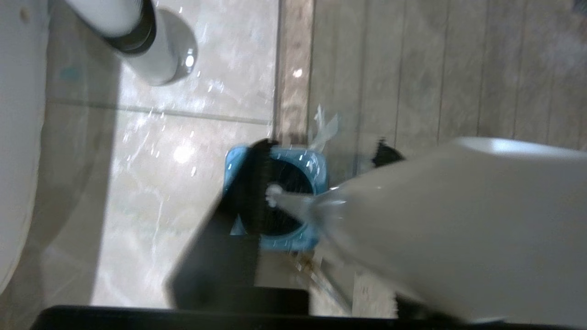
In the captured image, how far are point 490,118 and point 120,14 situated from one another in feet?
1.910

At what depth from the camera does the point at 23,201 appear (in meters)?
0.374

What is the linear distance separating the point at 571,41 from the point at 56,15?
2.930 feet

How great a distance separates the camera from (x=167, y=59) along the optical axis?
1.200 ft

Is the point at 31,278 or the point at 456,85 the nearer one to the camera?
the point at 31,278

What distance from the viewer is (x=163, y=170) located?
1.398 ft

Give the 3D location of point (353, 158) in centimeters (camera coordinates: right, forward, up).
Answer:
(9.1, 46.5, 0.8)

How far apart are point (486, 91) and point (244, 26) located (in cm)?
44.0

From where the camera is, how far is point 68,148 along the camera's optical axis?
0.396m

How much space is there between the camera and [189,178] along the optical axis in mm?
435

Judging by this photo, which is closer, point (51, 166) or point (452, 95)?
point (51, 166)

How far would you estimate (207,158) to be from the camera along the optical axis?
441mm

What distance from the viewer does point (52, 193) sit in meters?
0.393

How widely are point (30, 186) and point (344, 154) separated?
43.3 cm

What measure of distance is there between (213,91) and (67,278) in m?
0.330

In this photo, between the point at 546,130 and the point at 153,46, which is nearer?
the point at 153,46

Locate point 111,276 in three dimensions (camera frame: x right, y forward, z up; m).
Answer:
(-0.261, 0.413, -0.161)

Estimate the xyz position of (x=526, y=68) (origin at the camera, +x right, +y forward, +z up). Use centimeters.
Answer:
(44.0, 55.4, 18.1)

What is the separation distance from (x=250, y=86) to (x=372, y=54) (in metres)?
0.200

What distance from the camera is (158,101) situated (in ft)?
1.388

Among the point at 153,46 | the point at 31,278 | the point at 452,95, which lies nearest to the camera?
the point at 153,46

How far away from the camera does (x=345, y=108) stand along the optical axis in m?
0.461

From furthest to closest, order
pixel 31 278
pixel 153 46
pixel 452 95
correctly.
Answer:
1. pixel 452 95
2. pixel 31 278
3. pixel 153 46
